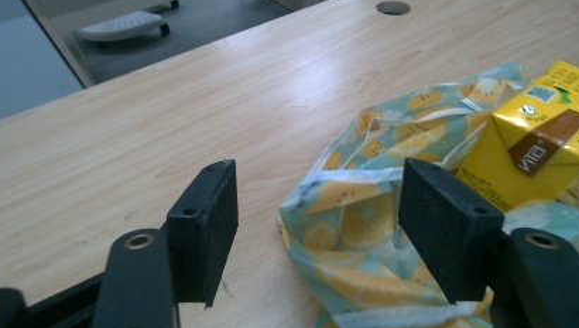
- So how far away from us is the carton located at (533, 143) in this picture?
a. 8.2 inches b. 3.2 inches c. 5.1 inches d. 2.0 inches
- c. 5.1 inches
- Is the spot at (150, 28) nearer to the point the photo was taken from than the spot at (526, 16)?
a. No b. Yes
- a. No
- Using depth, how far is the spot at (150, 28) from the carton located at (533, 143)?
a. 20.8 inches b. 31.5 inches c. 72.6 inches d. 47.8 inches
- c. 72.6 inches
